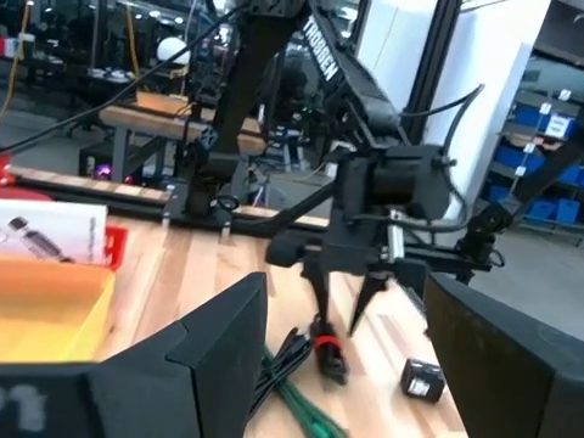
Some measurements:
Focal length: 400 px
- If I'm looking through this camera, how far away is the point at (x=234, y=94)?
1: 34.8 cm
2: 62.9 cm
3: 113.7 cm
- 2
- Is the point at (x=44, y=65) or is the point at (x=57, y=241) the farther one from the camera?
1: the point at (x=44, y=65)
2: the point at (x=57, y=241)
- 1
- Next: the point at (x=447, y=270) or the point at (x=369, y=105), which is closer to the camera?
1: the point at (x=447, y=270)
2: the point at (x=369, y=105)
- 2
- Report the depth value at the point at (x=315, y=51).
1: 102.3 cm
2: 49.2 cm
3: 11.4 cm
4: 23.7 cm
- 2
